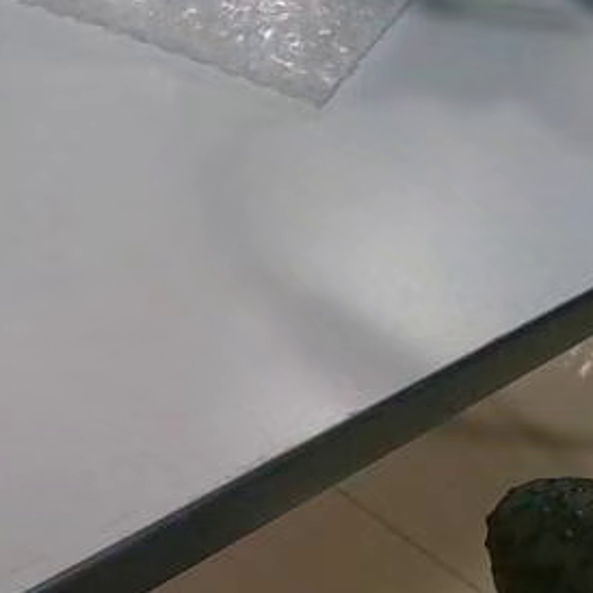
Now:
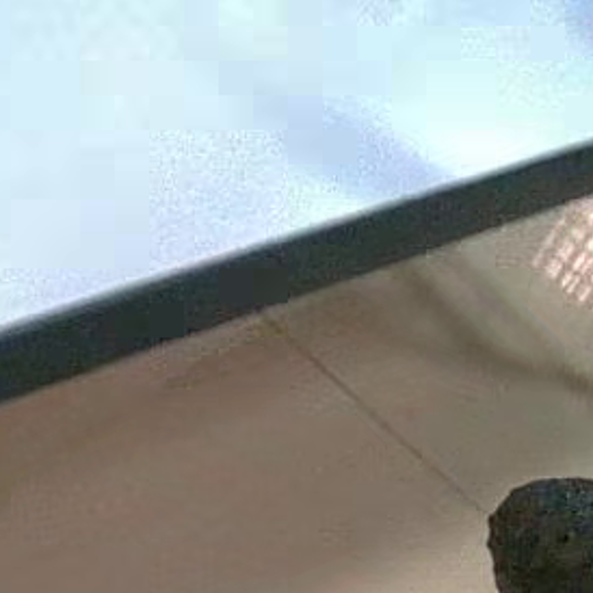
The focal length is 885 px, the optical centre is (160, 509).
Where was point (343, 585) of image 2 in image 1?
out of view
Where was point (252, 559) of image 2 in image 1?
out of view
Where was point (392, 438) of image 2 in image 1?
[363, 517]
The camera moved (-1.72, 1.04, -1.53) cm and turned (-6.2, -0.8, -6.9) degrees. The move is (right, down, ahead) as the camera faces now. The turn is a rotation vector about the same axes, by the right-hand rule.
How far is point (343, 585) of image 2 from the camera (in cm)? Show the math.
Match in image 1: out of view, so can't triangulate
Estimated depth: about 91.3 cm
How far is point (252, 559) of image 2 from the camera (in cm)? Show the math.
Match in image 1: out of view, so can't triangulate
Estimated depth: about 91.5 cm
